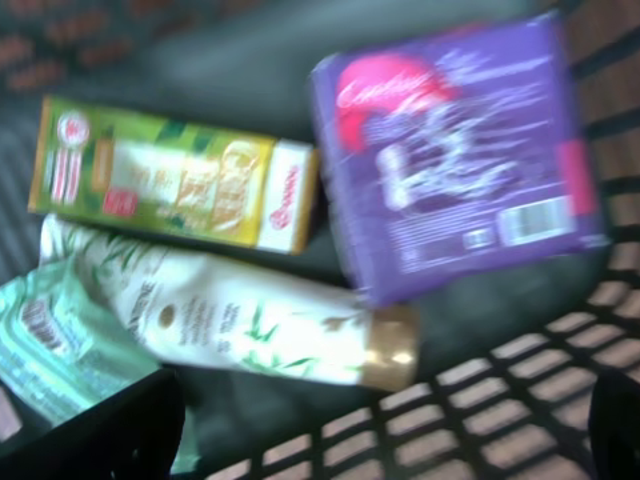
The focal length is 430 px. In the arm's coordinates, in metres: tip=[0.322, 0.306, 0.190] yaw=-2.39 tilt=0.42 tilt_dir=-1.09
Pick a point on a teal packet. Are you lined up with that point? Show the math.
Teal packet: at (62, 352)
Going straight down, the gripper lands at: (346, 292)
Error right in the picture ≈ -0.133 m
Error up in the picture ≈ -0.025 m
Picture right, in the arm's axes = (cos(yaw), sin(yaw)) = (cos(-2.39), sin(-2.39)) = (-0.731, -0.683)
Picture up, in the arm's axes = (-sin(yaw), cos(yaw)) = (0.683, -0.731)
Move = error right × picture right + error up × picture up = -0.133 × (-0.731, -0.683) + (-0.025) × (0.683, -0.731) = (0.080, 0.109) m
New position = tip + move = (0.322, 0.306) + (0.080, 0.109) = (0.402, 0.415) m
Length of the move = √(0.080² + 0.109²) = 0.135 m
Lined up (within 0.02 m)? 0.135 ≥ 0.02, so no
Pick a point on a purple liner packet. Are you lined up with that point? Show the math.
Purple liner packet: at (459, 180)
Going straight down, the gripper lands at: (346, 292)
Error right in the picture ≈ 0.053 m
Error up in the picture ≈ 0.058 m
Picture right, in the arm's axes = (cos(yaw), sin(yaw)) = (cos(-2.39), sin(-2.39)) = (-0.731, -0.683)
Picture up, in the arm's axes = (-sin(yaw), cos(yaw)) = (0.683, -0.731)
Move = error right × picture right + error up × picture up = 0.053 × (-0.731, -0.683) + 0.058 × (0.683, -0.731) = (0.001, -0.079) m
New position = tip + move = (0.322, 0.306) + (0.001, -0.079) = (0.323, 0.227) m
Length of the move = √(0.001² + (-0.079)²) = 0.079 m
Lined up (within 0.02 m)? 0.079 ≥ 0.02, so no
